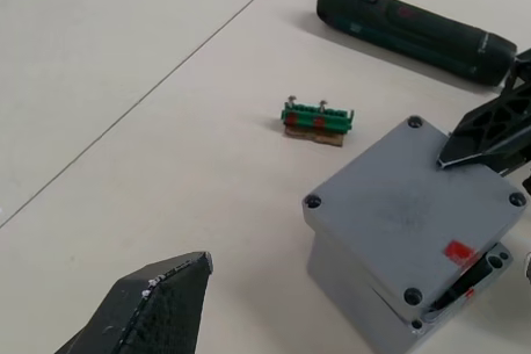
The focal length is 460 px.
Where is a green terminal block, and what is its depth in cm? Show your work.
Location: (318, 123)
Edge pixels: (282, 113), (350, 127)
Apparent span = √((350 − 282)² + (127 − 113)²) = 69 px
True span ≈ 4.7 cm
Depth = focal length × true span ÷ apparent span = 460 × 4.7 ÷ 69 = 31.3 cm
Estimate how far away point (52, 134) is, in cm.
28.2
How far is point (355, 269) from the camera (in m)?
0.201
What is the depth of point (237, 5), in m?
0.405
